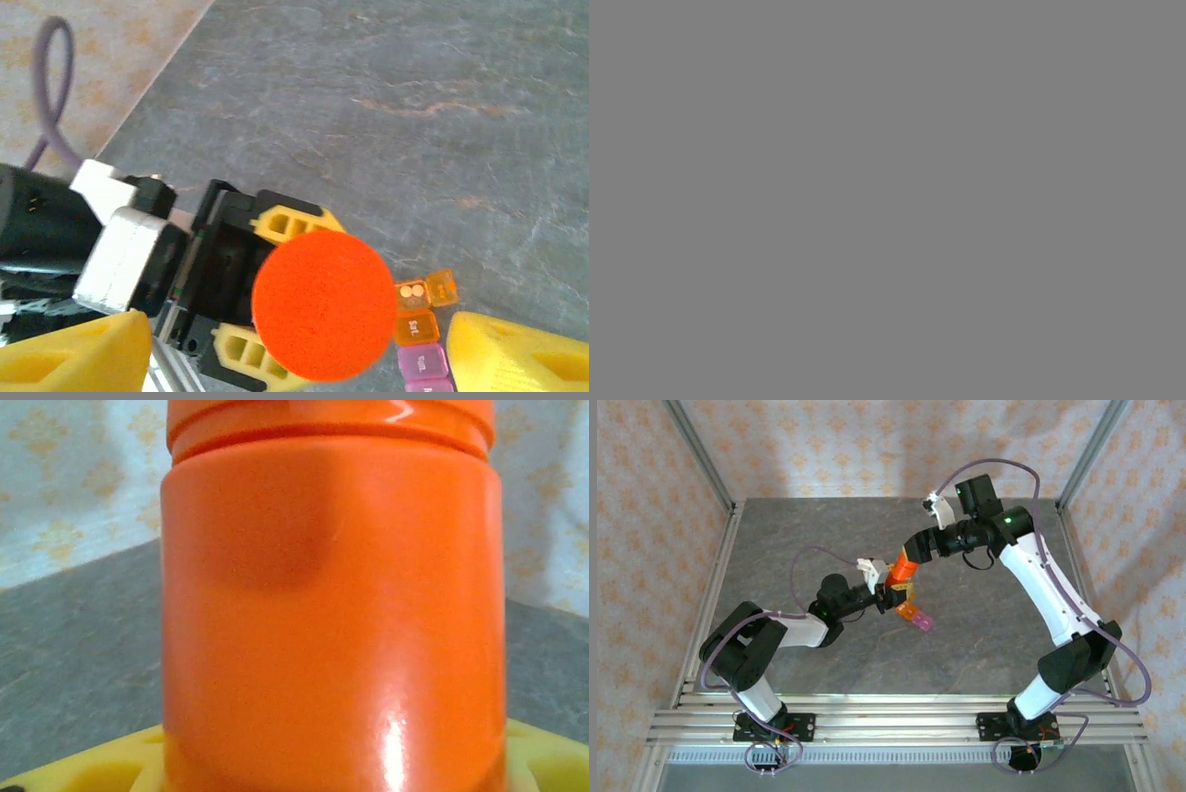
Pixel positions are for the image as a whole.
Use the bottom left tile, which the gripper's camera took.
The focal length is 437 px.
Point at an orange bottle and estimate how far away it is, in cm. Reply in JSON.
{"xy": [331, 616], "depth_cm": 4.7}
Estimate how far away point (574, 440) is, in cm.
56.0
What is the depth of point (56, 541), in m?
0.515
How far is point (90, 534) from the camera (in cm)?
55.3
